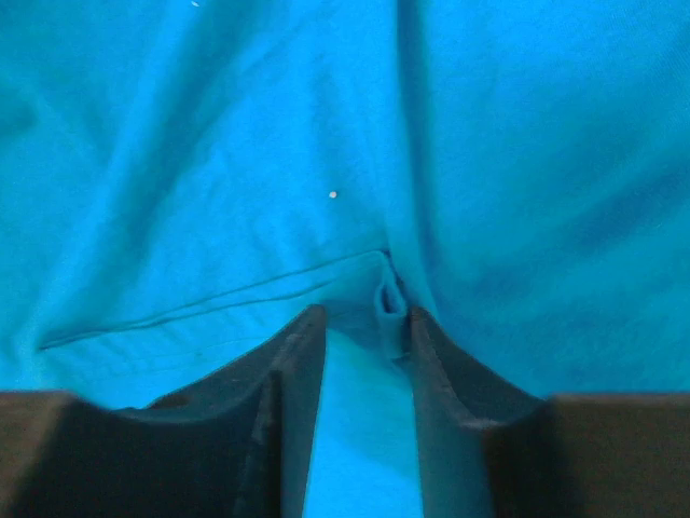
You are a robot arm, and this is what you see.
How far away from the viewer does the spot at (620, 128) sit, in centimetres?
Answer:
12.8 centimetres
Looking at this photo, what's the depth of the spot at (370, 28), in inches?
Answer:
5.1 inches
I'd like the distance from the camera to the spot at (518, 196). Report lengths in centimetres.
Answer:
13.9 centimetres
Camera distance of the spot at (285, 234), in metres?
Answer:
0.156 metres
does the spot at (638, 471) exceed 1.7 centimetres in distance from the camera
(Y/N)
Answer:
Y
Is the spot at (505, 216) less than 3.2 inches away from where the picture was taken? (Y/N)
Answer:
N
